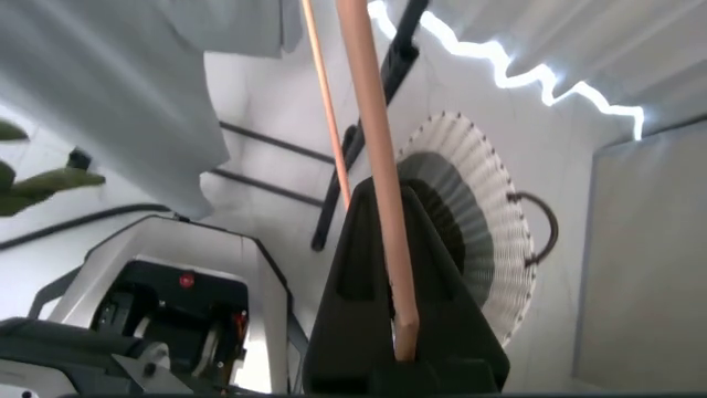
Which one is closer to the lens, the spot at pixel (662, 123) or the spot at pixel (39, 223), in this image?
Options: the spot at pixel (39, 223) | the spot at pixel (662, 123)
the spot at pixel (39, 223)
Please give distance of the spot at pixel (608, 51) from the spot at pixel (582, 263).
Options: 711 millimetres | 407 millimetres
711 millimetres
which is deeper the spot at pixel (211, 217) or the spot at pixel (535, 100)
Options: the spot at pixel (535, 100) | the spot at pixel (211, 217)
the spot at pixel (535, 100)
